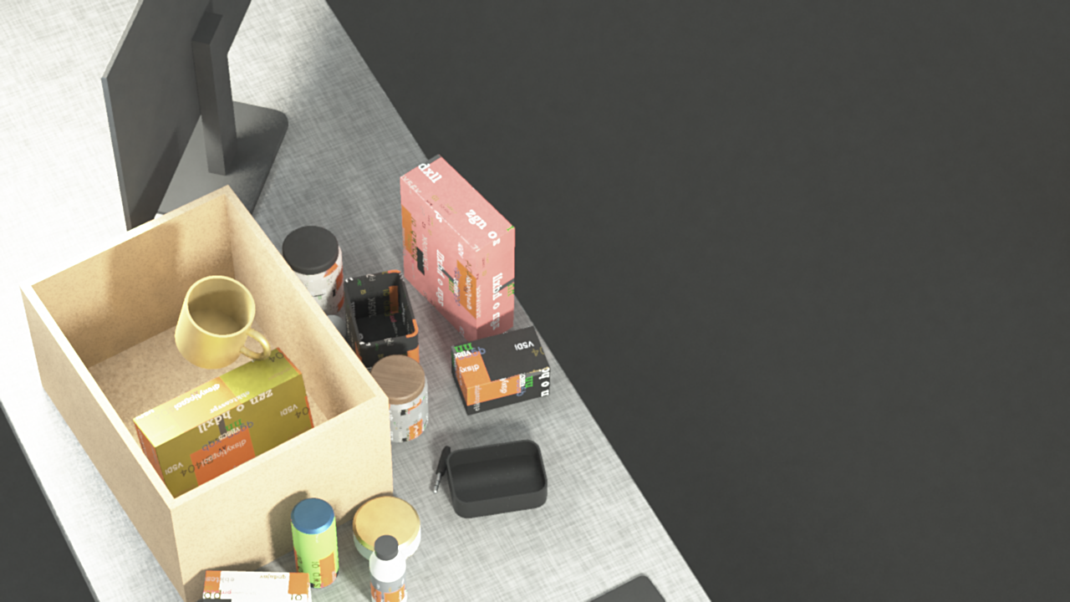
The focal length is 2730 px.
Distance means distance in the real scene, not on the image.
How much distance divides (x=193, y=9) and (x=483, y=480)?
72.5cm

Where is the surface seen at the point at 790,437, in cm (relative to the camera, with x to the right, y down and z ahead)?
(43.7, 23.4, 467.0)

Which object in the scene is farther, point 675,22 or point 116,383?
point 675,22

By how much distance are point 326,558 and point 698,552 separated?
50.54 inches

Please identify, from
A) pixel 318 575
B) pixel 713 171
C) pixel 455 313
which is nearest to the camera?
pixel 318 575

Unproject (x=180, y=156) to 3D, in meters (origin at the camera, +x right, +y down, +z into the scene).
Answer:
(-0.476, -0.194, 3.666)

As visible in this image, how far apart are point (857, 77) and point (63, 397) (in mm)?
2139

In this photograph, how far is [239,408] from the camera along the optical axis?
338.2cm

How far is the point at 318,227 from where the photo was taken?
11.865 feet

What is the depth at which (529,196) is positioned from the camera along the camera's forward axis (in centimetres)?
498.6

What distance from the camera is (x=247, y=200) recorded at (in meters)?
3.781

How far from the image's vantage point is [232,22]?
3776 millimetres

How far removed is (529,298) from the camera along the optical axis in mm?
4844

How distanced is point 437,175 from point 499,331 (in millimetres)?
242

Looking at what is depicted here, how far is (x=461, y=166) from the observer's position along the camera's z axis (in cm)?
502.7

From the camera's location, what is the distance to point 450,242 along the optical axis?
11.563ft

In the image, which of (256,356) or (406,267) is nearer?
(256,356)
